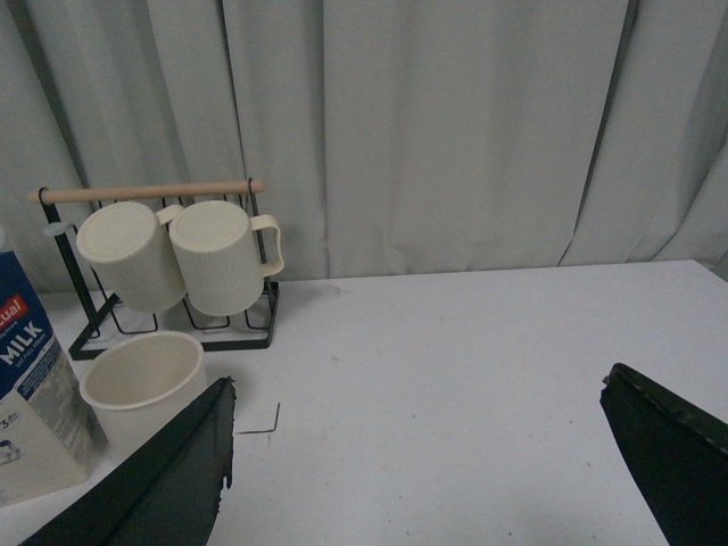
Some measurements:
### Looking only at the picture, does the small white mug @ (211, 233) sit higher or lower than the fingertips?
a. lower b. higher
b

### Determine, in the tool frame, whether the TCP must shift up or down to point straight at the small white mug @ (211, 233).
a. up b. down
b

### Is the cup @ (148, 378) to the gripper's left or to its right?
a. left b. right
a

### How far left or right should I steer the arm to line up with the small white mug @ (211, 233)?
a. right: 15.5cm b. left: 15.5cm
b

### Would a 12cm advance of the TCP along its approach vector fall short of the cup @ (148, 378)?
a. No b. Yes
b

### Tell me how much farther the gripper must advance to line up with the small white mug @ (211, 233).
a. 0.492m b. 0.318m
b

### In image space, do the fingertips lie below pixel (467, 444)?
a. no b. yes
a

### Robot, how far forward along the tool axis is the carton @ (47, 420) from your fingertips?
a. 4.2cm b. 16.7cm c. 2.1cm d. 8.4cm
b

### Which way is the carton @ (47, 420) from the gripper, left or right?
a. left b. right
a

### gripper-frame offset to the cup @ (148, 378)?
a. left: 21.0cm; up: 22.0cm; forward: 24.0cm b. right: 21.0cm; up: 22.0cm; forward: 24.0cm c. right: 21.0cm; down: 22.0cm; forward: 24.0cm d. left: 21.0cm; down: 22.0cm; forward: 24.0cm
d

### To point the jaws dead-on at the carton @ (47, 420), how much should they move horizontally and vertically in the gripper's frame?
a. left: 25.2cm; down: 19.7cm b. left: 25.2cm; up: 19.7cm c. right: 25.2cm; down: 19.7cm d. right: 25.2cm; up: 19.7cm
a

